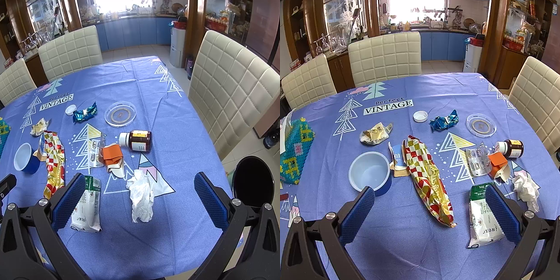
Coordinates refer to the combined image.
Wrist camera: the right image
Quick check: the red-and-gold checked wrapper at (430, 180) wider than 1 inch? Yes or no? yes
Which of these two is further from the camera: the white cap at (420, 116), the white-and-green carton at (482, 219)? Of the white cap at (420, 116) and the white-and-green carton at (482, 219), the more distant from the viewpoint is the white cap.
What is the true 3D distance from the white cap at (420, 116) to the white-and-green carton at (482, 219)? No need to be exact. The actual distance between the white cap at (420, 116) and the white-and-green carton at (482, 219) is close to 12 inches.
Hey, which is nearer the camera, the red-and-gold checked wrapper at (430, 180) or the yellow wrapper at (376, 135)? Depth-wise, of the red-and-gold checked wrapper at (430, 180) and the yellow wrapper at (376, 135), the nearer is the red-and-gold checked wrapper.
